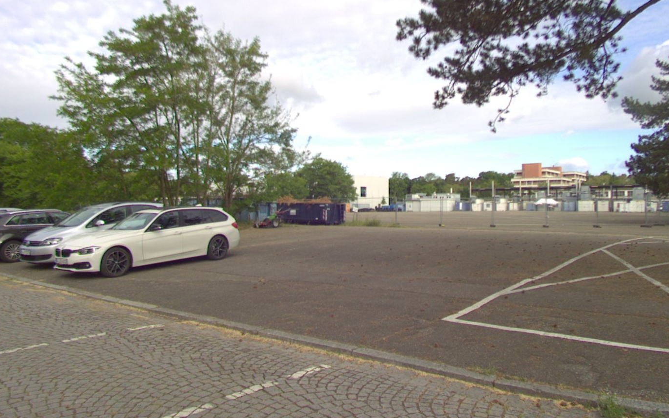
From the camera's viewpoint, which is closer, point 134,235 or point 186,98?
point 134,235

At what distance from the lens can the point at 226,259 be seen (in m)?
13.3

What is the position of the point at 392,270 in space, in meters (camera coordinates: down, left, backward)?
(1.28, -1.25, -10.46)

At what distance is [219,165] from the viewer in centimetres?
2220

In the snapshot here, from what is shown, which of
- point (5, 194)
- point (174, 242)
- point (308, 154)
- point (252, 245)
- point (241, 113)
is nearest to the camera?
point (174, 242)

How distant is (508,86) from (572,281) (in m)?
5.23

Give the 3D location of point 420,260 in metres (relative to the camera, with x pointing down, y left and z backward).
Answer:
(1.23, -2.10, -11.86)

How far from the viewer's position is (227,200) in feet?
84.9

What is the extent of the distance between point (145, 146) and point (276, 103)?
958cm

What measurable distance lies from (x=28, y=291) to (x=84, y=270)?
1033mm

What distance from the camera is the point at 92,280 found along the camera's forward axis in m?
10.5

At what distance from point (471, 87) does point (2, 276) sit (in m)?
12.1

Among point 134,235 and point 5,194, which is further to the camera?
point 5,194

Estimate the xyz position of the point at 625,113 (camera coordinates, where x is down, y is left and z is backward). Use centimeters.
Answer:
(-844, -2664, -4363)

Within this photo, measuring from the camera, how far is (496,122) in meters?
11.8

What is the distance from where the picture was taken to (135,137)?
70.3 feet

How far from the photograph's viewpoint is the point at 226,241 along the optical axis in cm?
1327

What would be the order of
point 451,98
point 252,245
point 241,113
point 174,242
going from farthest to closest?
point 241,113 > point 252,245 > point 174,242 > point 451,98

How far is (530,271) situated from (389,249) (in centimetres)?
523

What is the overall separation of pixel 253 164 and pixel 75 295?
15.0 meters

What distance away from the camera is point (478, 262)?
11.3 m

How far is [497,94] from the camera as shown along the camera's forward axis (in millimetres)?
11270

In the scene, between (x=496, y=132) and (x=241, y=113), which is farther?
(x=241, y=113)
